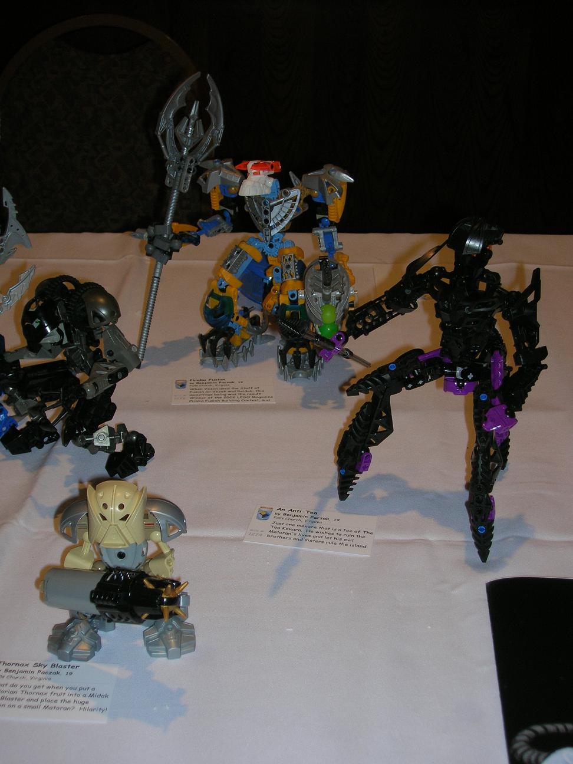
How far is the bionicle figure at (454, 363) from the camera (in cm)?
74.9
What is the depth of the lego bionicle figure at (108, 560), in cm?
65.2
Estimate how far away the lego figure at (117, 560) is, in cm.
65.2
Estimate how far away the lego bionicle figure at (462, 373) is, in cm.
74.9
